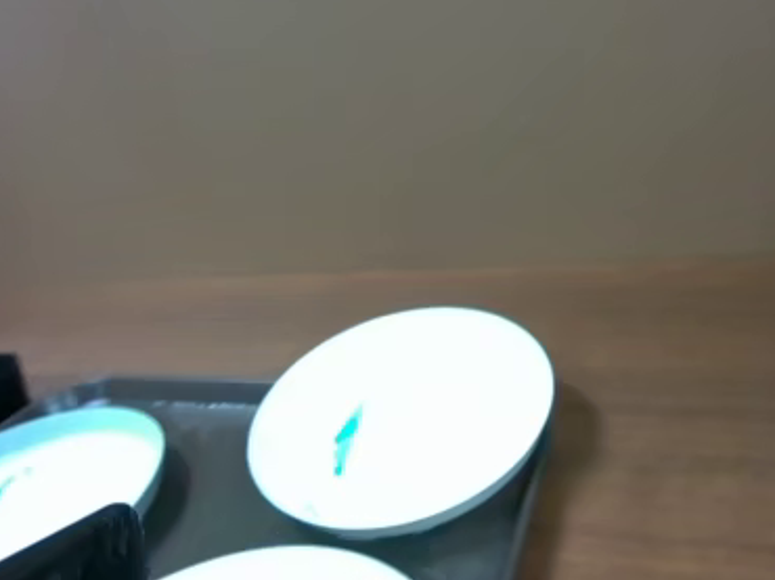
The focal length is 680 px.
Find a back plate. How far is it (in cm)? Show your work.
Pixel: (403, 419)
Opposite edges: (260, 493), (543, 352)
Size in pixels = √((543 − 260)² + (493 − 352)²) = 316 px
Actual size ≈ 18.1 cm
Depth = focal length × actual size ÷ size in pixels = 680 × 18.1 ÷ 316 = 38.9 cm
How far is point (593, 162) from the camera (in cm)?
59.0
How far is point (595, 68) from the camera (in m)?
0.55
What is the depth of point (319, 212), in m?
0.68
